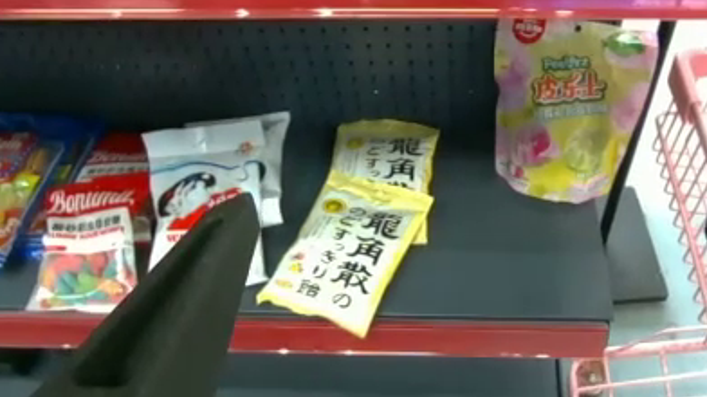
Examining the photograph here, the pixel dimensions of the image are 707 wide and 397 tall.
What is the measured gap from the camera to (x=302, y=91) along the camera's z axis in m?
0.787

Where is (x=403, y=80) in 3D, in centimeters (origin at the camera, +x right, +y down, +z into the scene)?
(6.3, -14.5, 74.6)

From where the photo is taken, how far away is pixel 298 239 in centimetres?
69.1

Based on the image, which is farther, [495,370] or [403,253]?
[495,370]

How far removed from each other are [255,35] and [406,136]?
8.53 inches

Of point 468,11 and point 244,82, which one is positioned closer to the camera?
point 468,11

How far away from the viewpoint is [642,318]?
110.4 cm

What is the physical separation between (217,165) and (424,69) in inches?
10.72

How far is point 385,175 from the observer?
2.386ft

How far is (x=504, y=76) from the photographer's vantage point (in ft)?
2.150

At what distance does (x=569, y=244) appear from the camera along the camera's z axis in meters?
0.657

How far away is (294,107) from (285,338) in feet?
1.024

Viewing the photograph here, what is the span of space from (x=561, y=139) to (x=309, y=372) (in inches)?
23.90

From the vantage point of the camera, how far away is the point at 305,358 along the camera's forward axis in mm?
1038

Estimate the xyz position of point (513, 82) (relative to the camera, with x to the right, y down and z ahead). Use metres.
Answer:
(0.176, -0.128, 0.648)

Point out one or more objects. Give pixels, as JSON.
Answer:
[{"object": "pink wire cart", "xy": [693, 197]}]

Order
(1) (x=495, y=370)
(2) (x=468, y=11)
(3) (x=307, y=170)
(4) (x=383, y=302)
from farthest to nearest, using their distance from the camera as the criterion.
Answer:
(1) (x=495, y=370) → (3) (x=307, y=170) → (4) (x=383, y=302) → (2) (x=468, y=11)

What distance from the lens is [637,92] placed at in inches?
23.84
